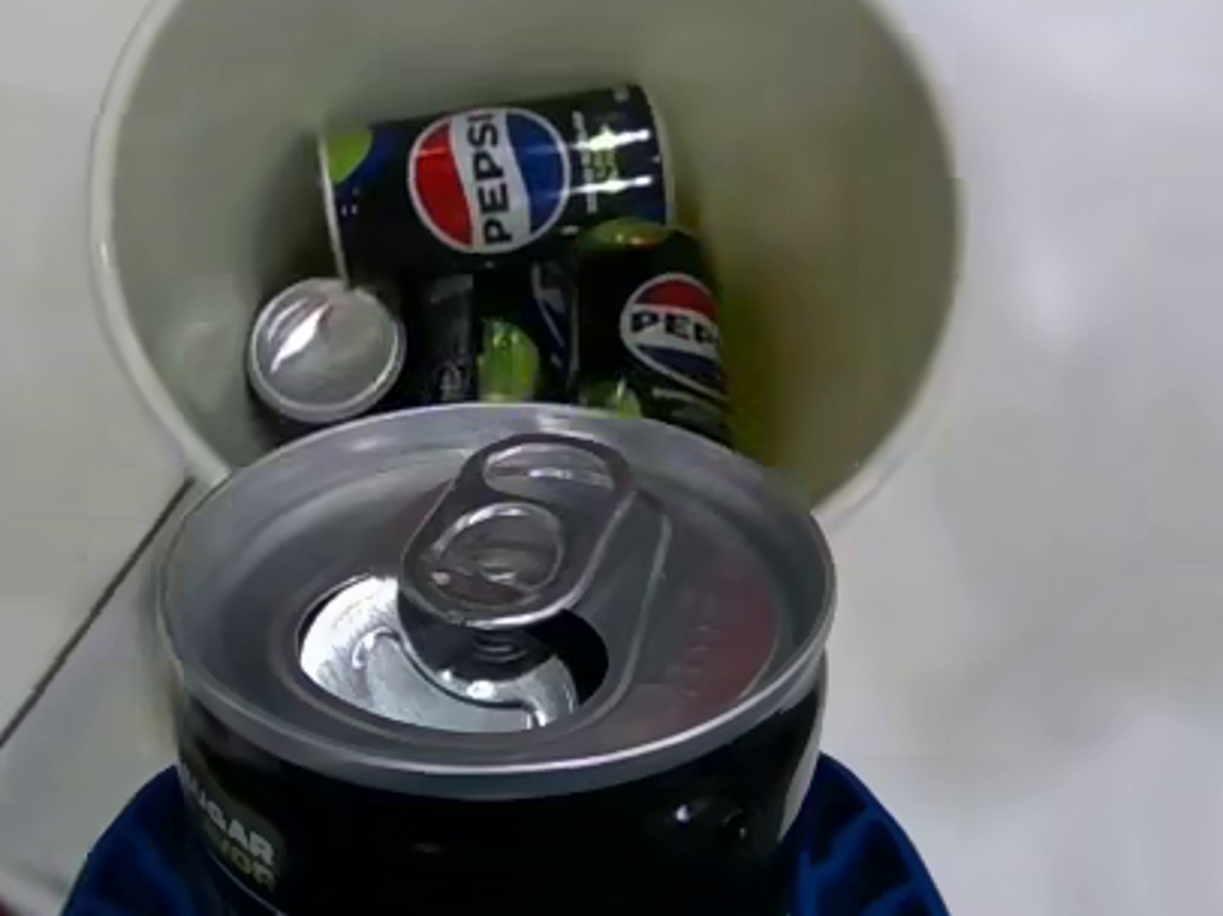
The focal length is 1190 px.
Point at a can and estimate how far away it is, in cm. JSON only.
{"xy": [507, 179], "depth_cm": 35.7}
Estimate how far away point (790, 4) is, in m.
0.32
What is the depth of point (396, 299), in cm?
37.7
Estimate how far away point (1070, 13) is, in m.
0.58
